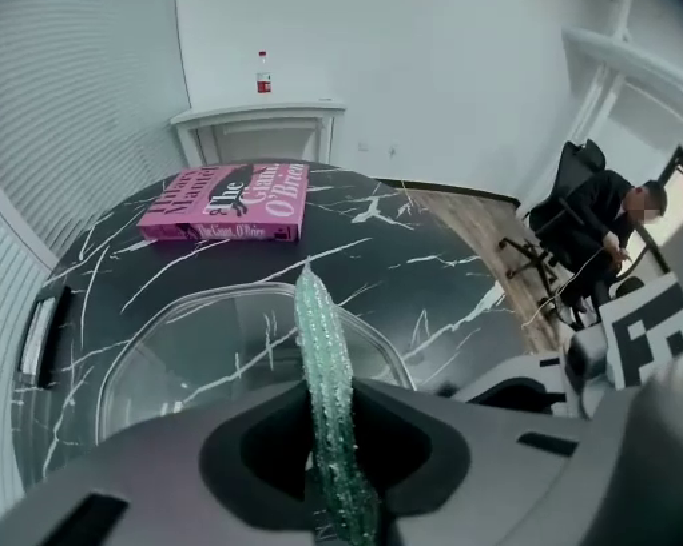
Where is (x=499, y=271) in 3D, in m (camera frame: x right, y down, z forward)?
(1.358, -0.025, 1.510)

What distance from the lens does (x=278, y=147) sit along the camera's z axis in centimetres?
134.3

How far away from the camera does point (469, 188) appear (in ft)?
7.034

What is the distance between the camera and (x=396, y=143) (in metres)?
1.640

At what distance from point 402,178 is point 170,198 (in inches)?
82.11

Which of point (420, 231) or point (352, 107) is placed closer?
point (420, 231)

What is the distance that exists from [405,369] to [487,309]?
15.4 cm

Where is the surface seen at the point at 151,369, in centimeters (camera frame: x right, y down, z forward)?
(-18.3, 9.3, 13.5)

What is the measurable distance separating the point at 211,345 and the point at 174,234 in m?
0.178

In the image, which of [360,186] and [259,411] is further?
[360,186]

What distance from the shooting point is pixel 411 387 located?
0.167 meters

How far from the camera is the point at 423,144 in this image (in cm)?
168.7

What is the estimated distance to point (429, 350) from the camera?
0.626 feet

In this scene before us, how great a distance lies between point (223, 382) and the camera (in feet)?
0.477

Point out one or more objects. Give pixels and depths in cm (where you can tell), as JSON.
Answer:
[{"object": "office chair", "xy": [572, 171]}, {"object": "bottle", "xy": [259, 72]}, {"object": "lid", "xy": [181, 343], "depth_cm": 15.7}]

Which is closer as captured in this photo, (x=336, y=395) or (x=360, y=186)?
(x=336, y=395)

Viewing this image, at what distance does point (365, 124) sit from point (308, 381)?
1892 mm

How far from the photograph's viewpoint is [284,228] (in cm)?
23.9
